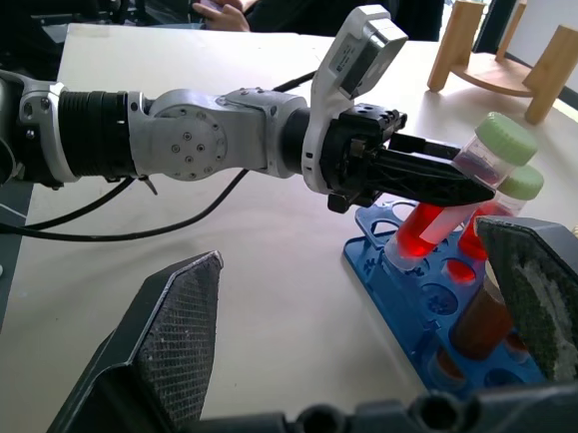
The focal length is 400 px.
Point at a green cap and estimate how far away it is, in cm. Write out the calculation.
Position in the image: (506, 139)
Endpoints: (484, 121), (530, 158)
Size in pixels = sqrt((530 - 484)**2 + (158 - 121)**2) = 59 px
True size ~ 3.2 cm
Distance = focal length * true size / size in pixels = 400 * 3.2 / 59 = 21.7 cm
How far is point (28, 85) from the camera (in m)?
0.23
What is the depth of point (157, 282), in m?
0.08
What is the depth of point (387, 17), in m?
0.22
